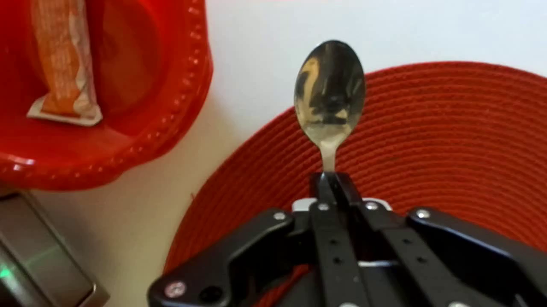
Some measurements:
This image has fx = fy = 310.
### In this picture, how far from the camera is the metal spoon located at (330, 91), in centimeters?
approx. 15.6 centimeters

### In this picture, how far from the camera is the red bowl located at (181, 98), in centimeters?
approx. 14.4 centimeters

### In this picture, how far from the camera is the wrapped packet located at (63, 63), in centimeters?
approx. 17.2 centimeters

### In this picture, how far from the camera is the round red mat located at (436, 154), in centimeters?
approx. 19.7 centimeters

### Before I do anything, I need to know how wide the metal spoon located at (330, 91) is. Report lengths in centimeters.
approx. 3.5 centimeters

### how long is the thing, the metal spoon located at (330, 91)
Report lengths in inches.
approx. 2.3 inches

